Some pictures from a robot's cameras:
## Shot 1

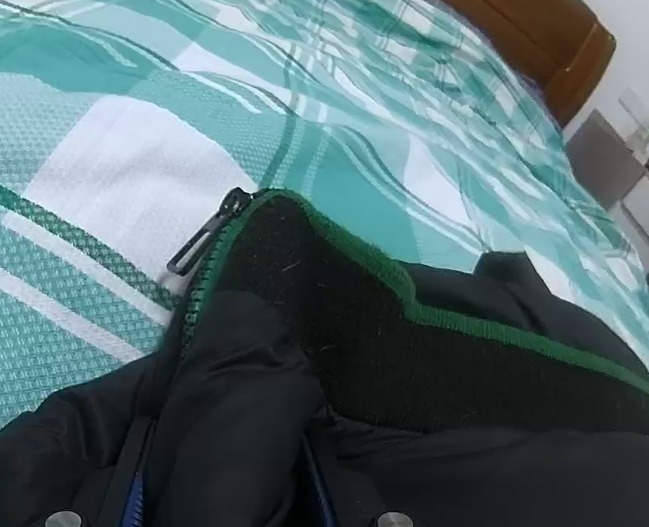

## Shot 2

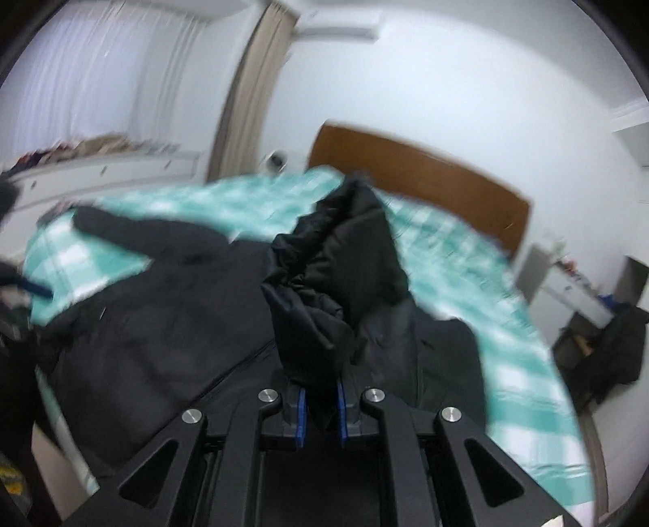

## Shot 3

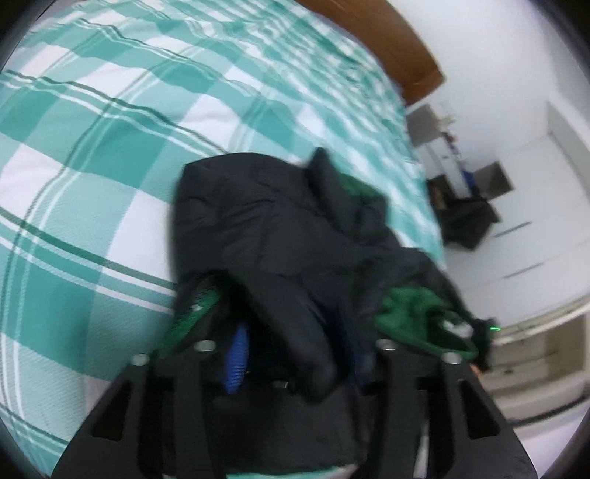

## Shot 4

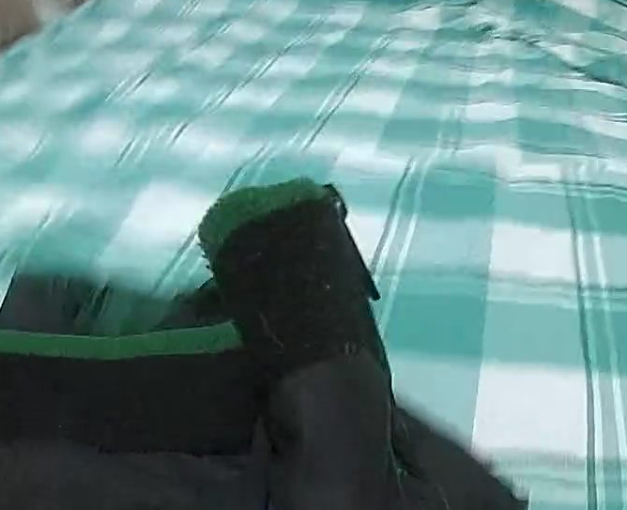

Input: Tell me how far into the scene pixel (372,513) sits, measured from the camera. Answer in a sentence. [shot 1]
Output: It's roughly 8.2 centimetres from the lens.
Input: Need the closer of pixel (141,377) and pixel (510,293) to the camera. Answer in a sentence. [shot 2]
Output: It's pixel (141,377).
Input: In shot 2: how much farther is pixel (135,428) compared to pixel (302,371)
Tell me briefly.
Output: 5.9 centimetres.
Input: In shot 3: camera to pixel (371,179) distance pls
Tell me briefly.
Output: Looks like 53.0 centimetres.
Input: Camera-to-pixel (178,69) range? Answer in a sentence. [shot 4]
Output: I'd estimate 97.1 centimetres.
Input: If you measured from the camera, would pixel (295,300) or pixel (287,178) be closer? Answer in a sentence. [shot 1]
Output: Pixel (295,300) is closest.
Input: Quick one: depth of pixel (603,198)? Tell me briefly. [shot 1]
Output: About 158.5 centimetres.
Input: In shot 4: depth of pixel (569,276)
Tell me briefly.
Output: Around 46.1 centimetres.
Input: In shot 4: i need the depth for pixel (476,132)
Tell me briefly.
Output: Estimated at 69.9 centimetres.
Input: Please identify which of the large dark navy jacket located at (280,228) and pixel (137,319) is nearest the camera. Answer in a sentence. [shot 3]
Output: Pixel (137,319) is closer.
